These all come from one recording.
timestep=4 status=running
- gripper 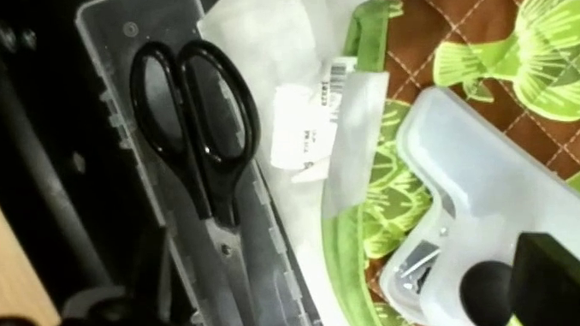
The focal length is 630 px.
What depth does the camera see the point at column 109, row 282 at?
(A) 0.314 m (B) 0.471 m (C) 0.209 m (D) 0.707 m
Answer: C
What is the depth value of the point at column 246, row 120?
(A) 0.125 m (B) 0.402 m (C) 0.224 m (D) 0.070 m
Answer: C
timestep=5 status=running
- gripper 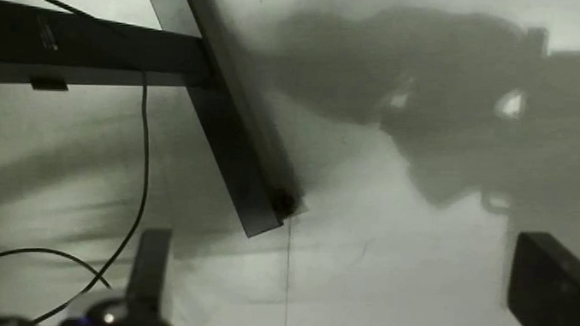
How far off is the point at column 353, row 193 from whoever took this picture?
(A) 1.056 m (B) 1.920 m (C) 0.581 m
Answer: A
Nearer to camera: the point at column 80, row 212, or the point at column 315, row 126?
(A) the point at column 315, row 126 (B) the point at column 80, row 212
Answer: A
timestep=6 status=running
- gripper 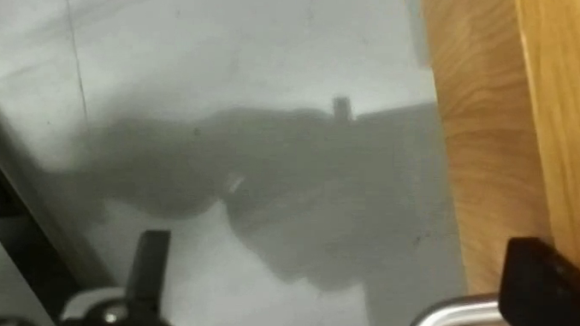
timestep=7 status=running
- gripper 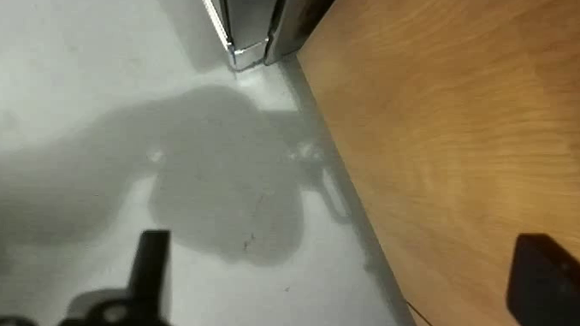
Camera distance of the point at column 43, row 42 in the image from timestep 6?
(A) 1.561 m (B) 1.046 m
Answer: B
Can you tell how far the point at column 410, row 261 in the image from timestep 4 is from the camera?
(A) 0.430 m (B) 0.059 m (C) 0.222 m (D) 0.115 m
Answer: C
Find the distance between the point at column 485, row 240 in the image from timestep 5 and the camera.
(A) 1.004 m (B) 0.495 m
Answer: A
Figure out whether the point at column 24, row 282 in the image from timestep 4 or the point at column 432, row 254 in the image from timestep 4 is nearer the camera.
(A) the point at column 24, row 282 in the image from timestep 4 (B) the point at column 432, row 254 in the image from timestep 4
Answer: A
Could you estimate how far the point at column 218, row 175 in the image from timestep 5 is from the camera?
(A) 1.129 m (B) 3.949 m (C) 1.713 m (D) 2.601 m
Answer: A
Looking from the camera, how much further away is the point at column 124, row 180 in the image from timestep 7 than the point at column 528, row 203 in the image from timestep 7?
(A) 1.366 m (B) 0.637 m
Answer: B
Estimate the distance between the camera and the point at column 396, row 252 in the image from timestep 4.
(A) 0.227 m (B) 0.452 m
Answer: A
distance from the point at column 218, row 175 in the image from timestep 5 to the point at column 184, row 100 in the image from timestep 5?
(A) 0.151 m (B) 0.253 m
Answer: A
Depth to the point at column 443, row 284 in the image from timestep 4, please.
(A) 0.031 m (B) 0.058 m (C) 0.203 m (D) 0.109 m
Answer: C
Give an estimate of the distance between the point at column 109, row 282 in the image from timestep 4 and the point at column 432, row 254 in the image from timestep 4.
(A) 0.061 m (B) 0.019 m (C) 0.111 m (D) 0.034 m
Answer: C
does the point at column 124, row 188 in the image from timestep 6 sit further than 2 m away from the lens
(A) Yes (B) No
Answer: B
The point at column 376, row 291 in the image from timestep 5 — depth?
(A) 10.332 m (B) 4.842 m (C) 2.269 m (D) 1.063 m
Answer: D
